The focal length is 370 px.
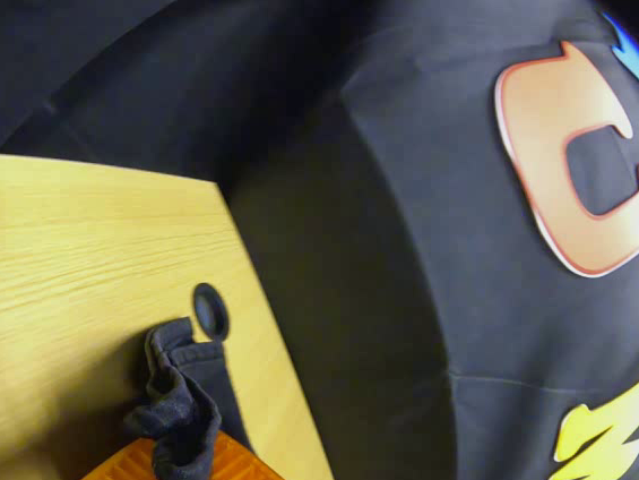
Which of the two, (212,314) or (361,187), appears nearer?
(212,314)

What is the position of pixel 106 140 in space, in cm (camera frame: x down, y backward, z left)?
(-16.0, -40.2, 26.5)

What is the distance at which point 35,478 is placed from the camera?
0.08m

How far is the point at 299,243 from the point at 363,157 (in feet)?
0.41

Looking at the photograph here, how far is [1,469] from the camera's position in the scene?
0.216ft

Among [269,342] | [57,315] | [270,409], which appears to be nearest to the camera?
[57,315]

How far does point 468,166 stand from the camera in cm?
34.6

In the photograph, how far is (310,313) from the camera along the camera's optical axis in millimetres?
399

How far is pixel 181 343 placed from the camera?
0.20m

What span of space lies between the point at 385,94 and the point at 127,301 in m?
0.32

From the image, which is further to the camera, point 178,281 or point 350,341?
point 350,341

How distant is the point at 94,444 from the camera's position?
4.51 inches

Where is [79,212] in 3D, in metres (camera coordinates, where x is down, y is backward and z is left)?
(-0.023, -0.181, 0.140)

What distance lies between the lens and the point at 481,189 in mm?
345

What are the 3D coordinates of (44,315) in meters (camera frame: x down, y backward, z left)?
(0.037, -0.125, 0.122)

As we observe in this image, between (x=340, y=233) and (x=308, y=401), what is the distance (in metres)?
0.24

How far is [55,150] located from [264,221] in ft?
1.03

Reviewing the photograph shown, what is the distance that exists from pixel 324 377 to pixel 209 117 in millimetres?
379

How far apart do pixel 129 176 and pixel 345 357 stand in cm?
30.6

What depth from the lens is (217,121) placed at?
408mm

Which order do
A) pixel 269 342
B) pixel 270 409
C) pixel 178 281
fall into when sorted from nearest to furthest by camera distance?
pixel 178 281
pixel 270 409
pixel 269 342

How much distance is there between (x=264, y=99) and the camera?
15.25 inches
